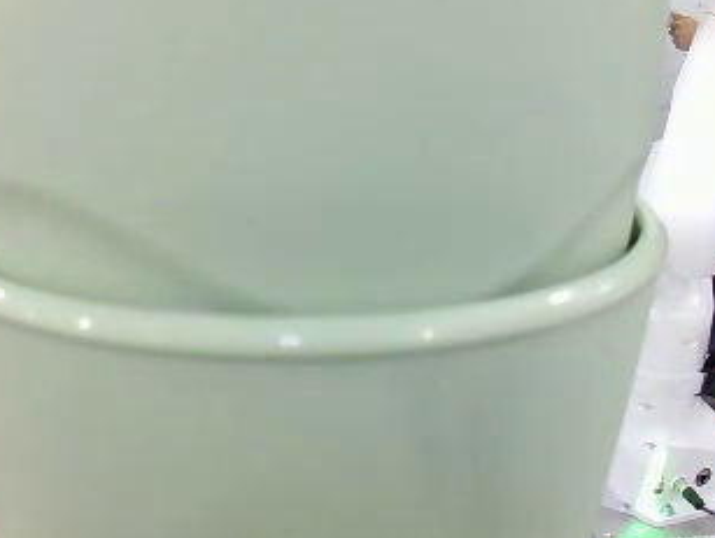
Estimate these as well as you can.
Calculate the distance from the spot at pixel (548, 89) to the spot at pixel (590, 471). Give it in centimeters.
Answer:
4
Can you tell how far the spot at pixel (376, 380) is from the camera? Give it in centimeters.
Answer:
6
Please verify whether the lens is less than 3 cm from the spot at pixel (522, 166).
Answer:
no
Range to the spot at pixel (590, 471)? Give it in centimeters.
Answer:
8
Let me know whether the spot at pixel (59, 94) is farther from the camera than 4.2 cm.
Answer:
yes
